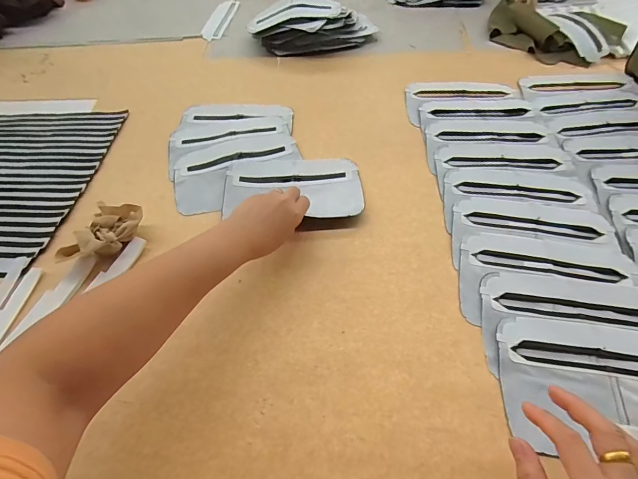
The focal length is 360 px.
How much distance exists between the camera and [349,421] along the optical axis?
0.338m

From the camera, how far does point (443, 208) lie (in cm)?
49.1

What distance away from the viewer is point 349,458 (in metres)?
0.320

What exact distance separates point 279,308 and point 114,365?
179mm

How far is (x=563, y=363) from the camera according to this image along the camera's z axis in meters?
0.360

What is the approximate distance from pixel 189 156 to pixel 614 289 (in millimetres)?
591

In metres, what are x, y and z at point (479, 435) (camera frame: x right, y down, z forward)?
(0.147, 0.179, 0.328)

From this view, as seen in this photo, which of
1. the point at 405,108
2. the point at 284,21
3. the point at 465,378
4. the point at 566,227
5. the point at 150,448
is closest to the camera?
the point at 150,448

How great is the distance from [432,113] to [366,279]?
340 mm

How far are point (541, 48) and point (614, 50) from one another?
0.406ft

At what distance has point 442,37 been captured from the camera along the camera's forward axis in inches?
29.90

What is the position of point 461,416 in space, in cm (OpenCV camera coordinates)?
(13.5, 16.6, 33.9)

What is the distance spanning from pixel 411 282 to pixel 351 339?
0.336 feet

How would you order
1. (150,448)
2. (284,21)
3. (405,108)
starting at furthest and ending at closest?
(284,21), (405,108), (150,448)

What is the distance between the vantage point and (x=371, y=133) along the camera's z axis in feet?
1.934

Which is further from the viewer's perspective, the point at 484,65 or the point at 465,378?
the point at 484,65

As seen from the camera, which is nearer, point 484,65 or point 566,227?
point 566,227

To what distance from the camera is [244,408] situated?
1.137ft

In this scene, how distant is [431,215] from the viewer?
0.485 meters

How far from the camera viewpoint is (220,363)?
37.8 cm

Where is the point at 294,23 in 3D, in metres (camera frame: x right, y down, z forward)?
(-0.047, -0.406, 0.676)

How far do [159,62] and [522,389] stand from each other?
2.670 feet
